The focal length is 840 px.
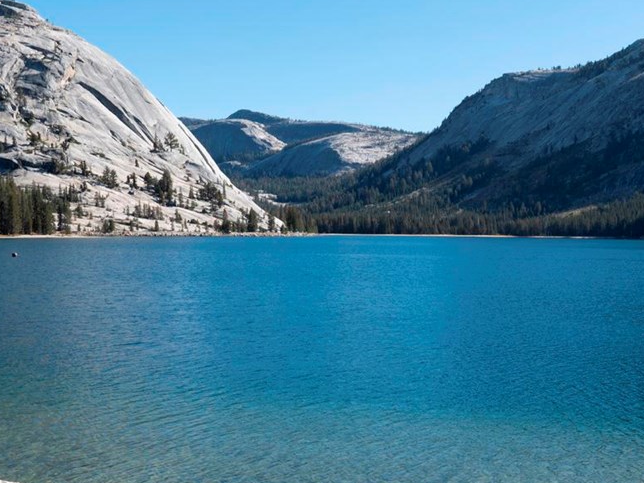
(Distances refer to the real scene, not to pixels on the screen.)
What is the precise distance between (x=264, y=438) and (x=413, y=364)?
17155 mm

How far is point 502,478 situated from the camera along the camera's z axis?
24530 mm

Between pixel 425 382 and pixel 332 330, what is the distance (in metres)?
17.9

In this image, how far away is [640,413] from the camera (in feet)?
109

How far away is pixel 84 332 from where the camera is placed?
2036 inches

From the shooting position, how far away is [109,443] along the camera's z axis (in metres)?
27.0

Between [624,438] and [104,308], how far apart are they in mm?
45326

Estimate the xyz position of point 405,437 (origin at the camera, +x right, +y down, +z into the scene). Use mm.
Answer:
(2921, 6918, 29079)

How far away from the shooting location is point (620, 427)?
30826mm

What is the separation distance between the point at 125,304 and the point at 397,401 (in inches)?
1524

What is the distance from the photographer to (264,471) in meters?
24.6

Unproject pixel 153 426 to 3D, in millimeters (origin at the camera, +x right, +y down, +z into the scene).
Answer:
(-6000, 6608, 29358)

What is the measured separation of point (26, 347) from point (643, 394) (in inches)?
1243

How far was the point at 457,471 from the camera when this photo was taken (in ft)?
82.5

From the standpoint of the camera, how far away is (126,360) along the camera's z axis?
139 ft

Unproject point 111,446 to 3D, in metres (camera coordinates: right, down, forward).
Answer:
(-6.81, 6.65, 26.61)

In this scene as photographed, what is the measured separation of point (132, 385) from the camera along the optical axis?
36.2 metres
